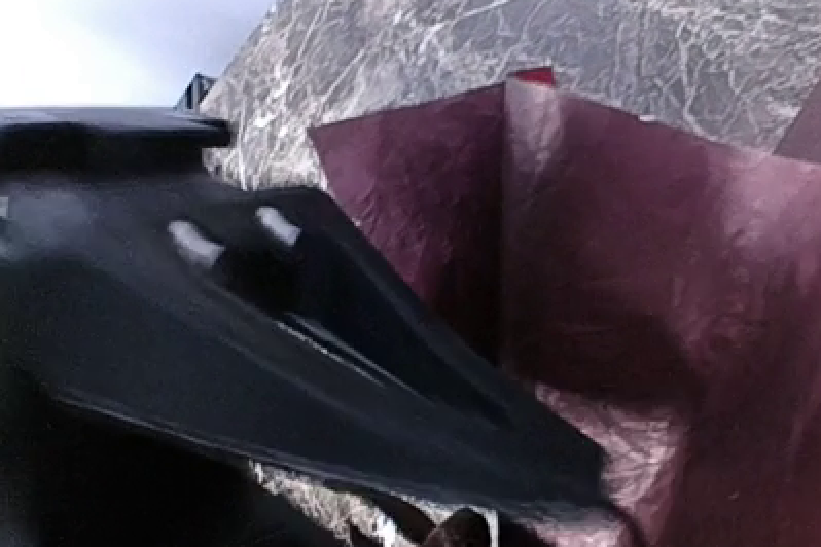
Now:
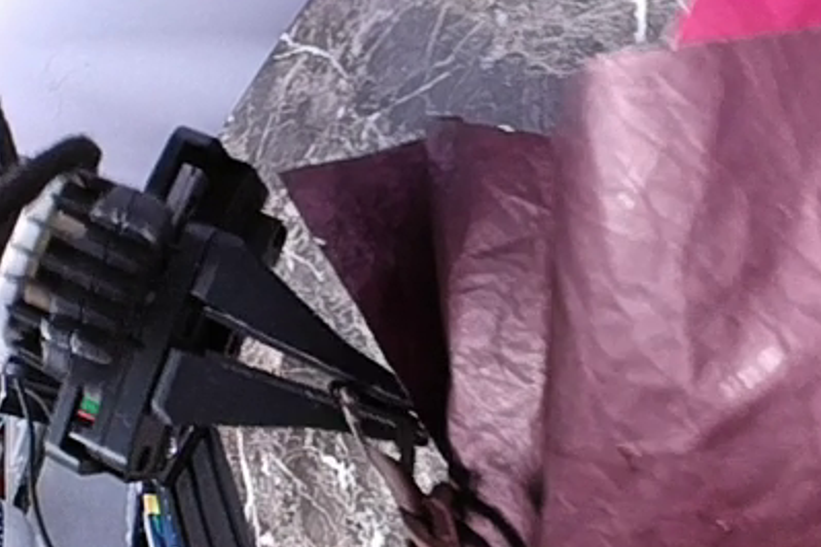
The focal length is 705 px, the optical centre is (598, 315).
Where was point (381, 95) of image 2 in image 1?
[446, 4]
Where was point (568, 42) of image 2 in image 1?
out of view
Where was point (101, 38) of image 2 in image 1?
out of view
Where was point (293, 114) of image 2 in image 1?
[342, 12]
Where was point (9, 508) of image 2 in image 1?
hidden
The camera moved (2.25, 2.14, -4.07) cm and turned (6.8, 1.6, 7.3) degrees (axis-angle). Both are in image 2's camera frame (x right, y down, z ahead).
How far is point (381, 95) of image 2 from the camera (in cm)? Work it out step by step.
Match in image 1: (446, 4)
Lens distortion: too large to triangulate
Depth: about 38.9 cm
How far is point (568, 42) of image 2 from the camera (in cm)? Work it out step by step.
Match in image 1: out of view, so can't triangulate
Depth: about 30.9 cm
